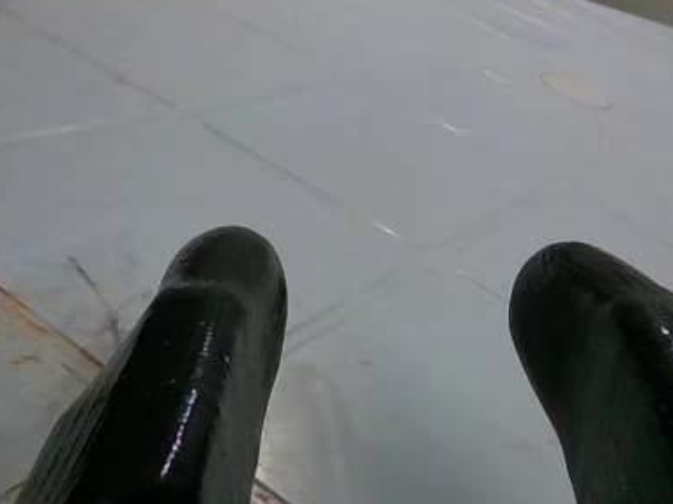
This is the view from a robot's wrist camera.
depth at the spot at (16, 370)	148 millimeters
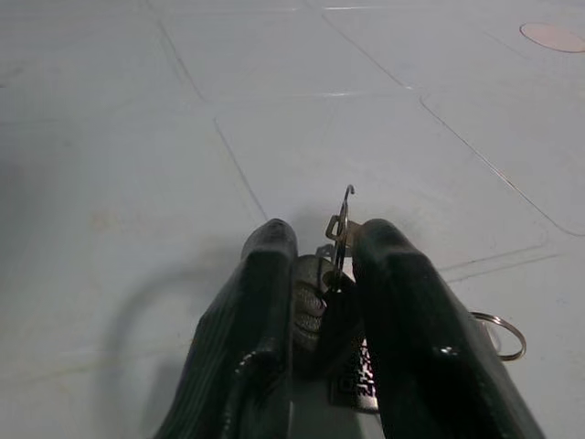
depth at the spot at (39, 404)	87 millimeters
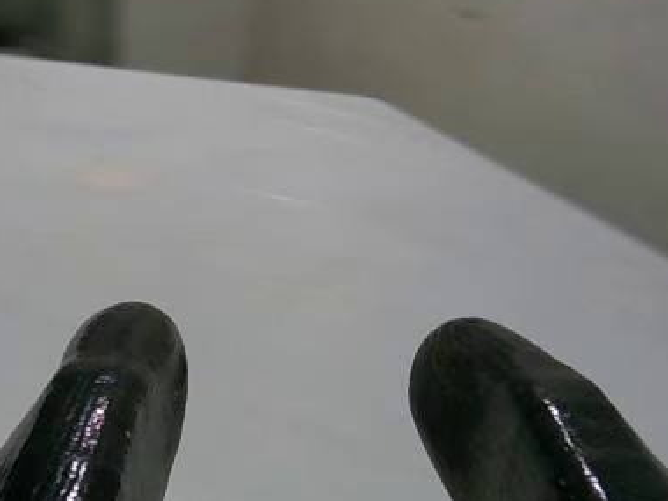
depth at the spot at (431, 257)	449 millimeters
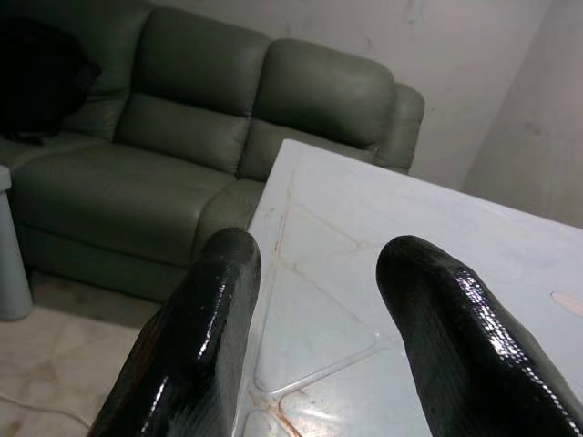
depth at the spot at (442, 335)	68 millimeters
